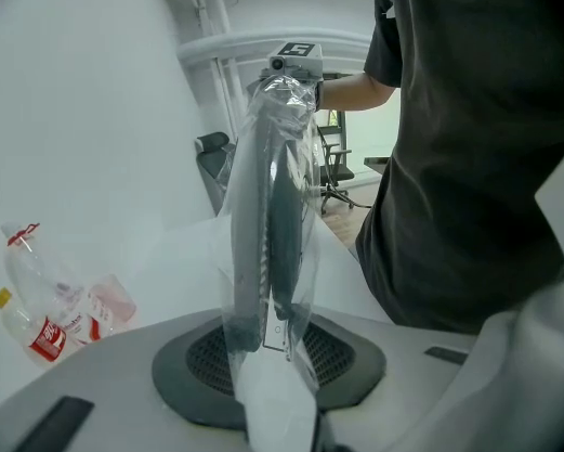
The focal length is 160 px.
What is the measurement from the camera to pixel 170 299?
12.31 inches

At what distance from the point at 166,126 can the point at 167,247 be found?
2.459 ft

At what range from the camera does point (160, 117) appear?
65.7cm

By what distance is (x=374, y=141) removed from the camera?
2418 mm

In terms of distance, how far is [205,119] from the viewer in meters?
1.751

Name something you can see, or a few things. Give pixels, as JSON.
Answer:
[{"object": "plastic bag", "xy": [245, 263]}]

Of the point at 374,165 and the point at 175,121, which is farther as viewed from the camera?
the point at 175,121

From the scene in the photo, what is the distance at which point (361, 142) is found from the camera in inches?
96.69

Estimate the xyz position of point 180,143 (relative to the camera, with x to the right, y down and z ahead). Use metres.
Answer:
(-0.693, -0.574, 0.927)

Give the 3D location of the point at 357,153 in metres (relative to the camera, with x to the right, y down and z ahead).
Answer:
(1.320, -1.241, 2.572)

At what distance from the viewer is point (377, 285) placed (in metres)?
0.249

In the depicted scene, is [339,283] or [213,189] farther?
[213,189]

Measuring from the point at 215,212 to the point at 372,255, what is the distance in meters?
1.582

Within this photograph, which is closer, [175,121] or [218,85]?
[175,121]

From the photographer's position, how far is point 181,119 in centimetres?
98.9

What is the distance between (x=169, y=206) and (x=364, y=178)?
2920 millimetres

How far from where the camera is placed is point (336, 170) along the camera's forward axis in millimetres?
1801

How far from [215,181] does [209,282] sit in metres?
1.211
